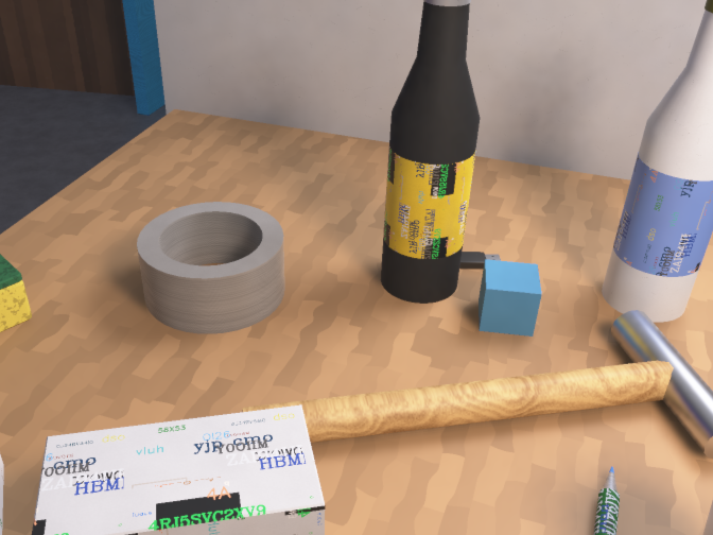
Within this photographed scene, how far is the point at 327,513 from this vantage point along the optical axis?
404 millimetres

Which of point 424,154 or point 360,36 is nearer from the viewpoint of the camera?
point 424,154

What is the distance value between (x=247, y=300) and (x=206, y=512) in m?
0.224

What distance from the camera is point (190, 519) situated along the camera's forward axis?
0.309 metres

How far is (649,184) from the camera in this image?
0.512 meters

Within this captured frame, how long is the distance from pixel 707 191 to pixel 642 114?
235 millimetres

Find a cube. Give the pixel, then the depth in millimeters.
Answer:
[509,297], 522 millimeters

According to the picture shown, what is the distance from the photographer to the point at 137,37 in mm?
2654

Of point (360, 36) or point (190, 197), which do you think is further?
point (360, 36)

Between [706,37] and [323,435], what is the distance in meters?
0.332

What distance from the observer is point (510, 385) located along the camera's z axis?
457mm

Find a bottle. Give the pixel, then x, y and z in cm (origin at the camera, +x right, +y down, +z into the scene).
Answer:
(683,170), at (21.0, -6.2, 49.3)

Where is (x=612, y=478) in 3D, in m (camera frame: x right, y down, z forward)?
(0.142, 0.117, 0.424)

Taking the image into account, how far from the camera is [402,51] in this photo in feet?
2.455

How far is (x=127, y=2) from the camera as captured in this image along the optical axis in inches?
102.05

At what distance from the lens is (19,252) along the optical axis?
60.5cm

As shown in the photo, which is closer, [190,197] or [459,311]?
[459,311]

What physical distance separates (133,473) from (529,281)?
0.309m

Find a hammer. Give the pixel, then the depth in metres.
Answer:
(539, 396), 0.457 metres

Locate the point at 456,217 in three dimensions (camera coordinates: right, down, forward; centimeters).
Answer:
(7.1, -3.6, 53.3)
